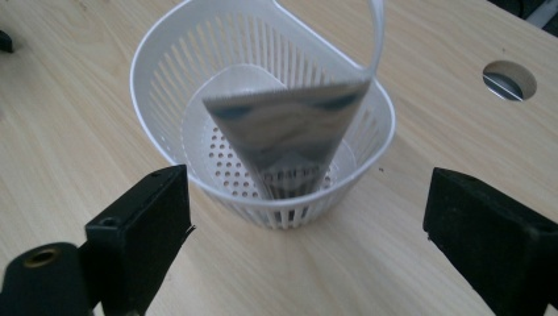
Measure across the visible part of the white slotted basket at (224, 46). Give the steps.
Real size ≈ 13.8 cm
Edge pixels: (137, 114), (394, 114)
Apparent size = 394 − 137 = 257 px
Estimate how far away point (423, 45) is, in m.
0.302
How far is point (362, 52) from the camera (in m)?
0.300
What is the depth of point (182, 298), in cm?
21.0
